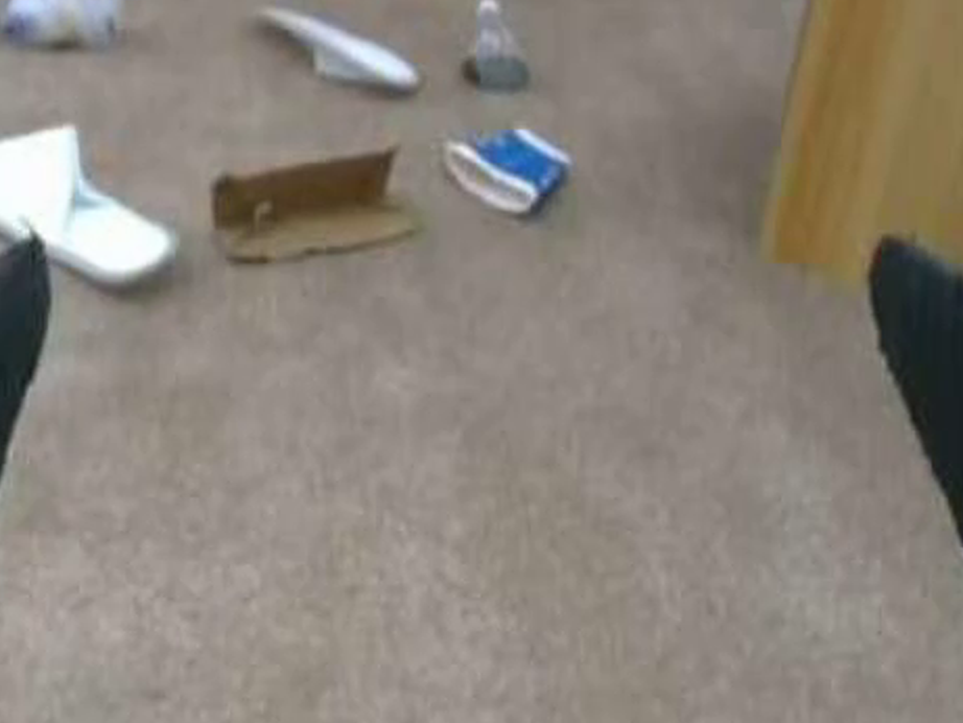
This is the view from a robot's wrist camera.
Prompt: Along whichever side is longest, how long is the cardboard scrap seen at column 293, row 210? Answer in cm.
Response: about 19.5 cm

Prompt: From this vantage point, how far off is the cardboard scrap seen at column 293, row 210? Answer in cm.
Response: about 102.3 cm

